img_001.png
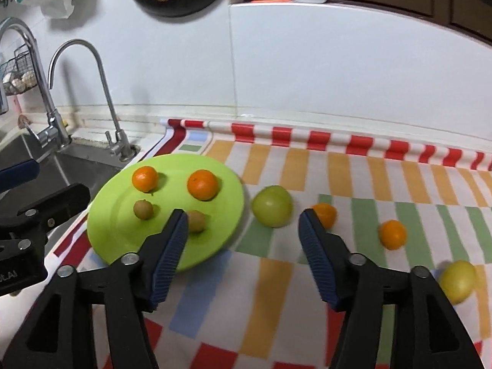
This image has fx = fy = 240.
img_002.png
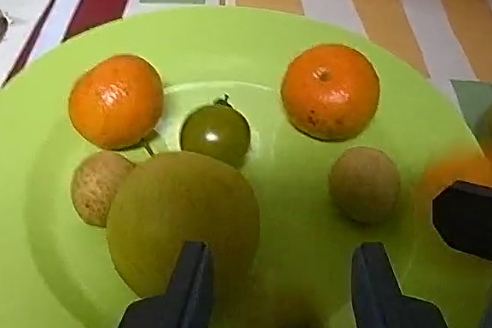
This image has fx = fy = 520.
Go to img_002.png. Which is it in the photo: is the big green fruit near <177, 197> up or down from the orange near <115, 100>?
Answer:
down
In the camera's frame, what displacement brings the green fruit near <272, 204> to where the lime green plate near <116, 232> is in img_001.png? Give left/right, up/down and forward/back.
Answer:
left by 197 millimeters, down by 46 millimeters, forward by 5 millimeters
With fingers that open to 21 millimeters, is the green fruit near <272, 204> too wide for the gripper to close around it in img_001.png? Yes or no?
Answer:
yes
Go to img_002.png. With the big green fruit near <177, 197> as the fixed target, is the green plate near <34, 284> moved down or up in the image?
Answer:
up
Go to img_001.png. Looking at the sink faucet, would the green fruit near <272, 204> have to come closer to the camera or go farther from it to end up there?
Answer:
farther
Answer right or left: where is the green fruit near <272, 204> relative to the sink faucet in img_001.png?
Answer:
right
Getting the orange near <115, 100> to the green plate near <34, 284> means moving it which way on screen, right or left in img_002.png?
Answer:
left
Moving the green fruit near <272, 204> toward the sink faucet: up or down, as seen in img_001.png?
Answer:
up
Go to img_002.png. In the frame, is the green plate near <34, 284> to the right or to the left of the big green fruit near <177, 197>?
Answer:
left
